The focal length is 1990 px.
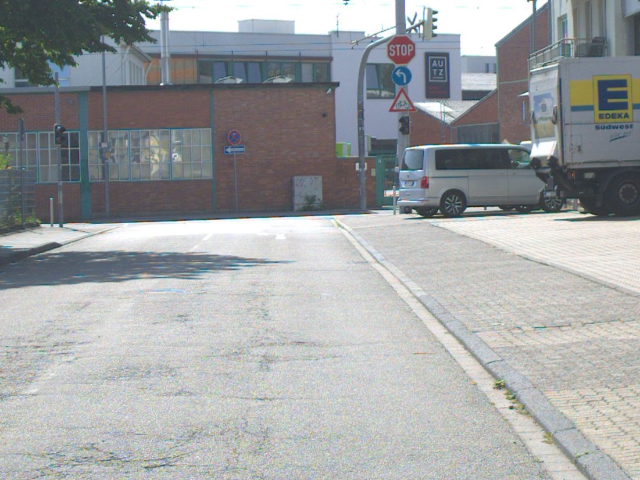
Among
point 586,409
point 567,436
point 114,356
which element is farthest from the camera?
point 114,356

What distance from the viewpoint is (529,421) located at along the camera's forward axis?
12.6 m

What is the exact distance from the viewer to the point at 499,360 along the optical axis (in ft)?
51.4

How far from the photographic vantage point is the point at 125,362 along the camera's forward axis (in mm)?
15741

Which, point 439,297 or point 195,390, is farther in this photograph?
point 439,297

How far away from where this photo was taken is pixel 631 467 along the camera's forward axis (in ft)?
33.1

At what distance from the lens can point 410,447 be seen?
11.2 m

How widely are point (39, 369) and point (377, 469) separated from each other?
551 cm

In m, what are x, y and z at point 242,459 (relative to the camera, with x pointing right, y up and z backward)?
(-0.42, -1.18, -10.77)

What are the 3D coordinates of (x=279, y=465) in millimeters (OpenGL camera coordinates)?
(-215, -1186, -10555)

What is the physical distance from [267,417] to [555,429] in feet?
5.92

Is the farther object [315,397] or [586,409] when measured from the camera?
[315,397]

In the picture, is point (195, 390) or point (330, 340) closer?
point (195, 390)

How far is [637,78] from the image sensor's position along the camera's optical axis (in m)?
45.1

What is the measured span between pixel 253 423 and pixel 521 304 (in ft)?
30.1

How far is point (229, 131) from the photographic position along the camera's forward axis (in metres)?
78.5

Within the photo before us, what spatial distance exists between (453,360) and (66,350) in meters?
3.37

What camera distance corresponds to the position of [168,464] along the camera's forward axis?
10.5 m

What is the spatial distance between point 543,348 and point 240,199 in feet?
205

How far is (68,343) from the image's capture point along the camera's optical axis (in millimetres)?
17690

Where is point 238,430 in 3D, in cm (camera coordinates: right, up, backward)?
(-49, -112, -1181)

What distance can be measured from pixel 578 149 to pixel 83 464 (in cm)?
3533

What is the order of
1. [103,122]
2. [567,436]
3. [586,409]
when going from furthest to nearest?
[103,122], [586,409], [567,436]
